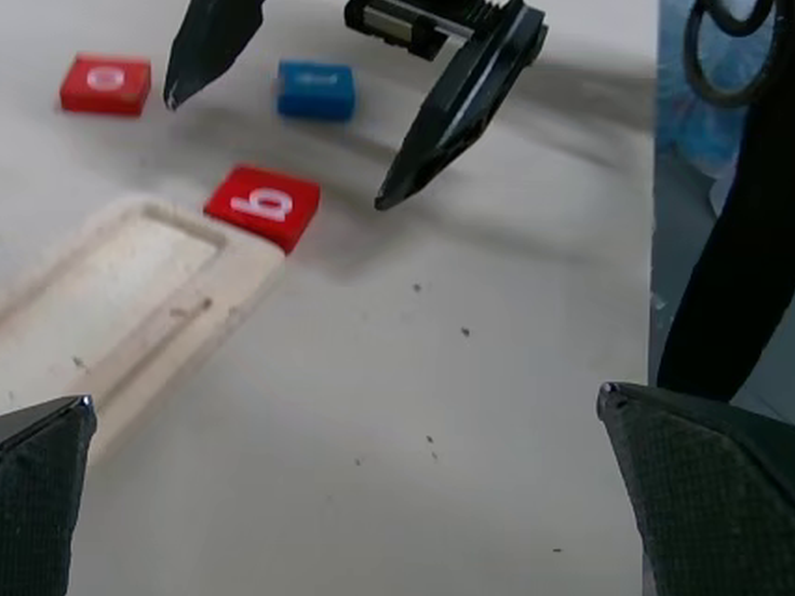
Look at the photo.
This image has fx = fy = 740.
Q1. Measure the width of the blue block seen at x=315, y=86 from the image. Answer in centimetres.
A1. 3.1

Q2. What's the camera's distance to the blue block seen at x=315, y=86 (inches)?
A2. 11.4

